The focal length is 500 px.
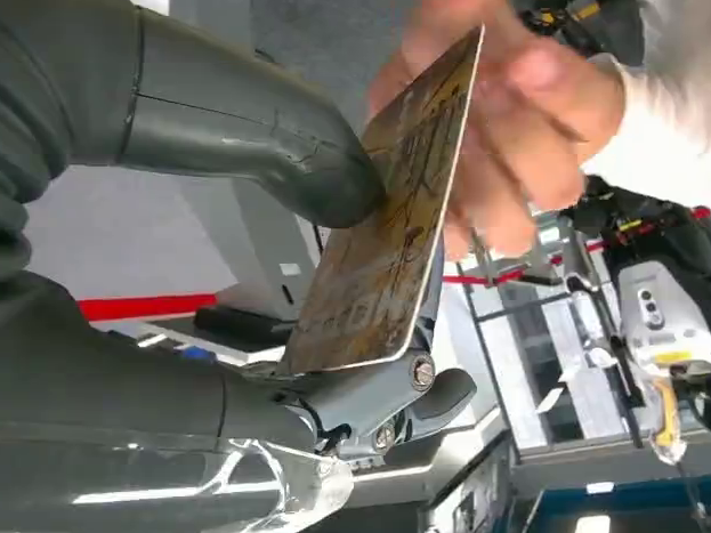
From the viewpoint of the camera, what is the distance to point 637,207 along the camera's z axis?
65.38 inches

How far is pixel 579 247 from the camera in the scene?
189.9cm

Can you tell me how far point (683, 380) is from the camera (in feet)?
5.02

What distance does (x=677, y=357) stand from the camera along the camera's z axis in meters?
1.46
